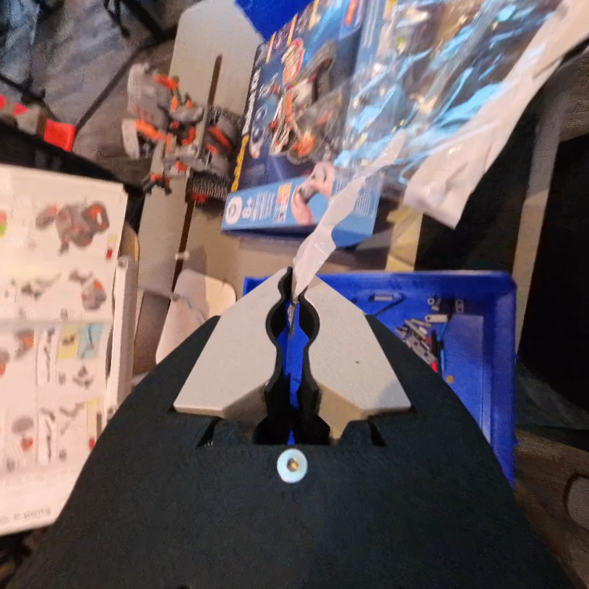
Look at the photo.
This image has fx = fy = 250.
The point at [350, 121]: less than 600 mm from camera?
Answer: yes
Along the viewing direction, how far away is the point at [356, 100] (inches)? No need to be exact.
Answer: 11
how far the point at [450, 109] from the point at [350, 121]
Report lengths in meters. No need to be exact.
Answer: 0.10
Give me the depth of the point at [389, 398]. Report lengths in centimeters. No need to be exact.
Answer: 7
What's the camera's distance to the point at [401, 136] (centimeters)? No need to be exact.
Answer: 25
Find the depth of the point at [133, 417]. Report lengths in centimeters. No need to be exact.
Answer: 6
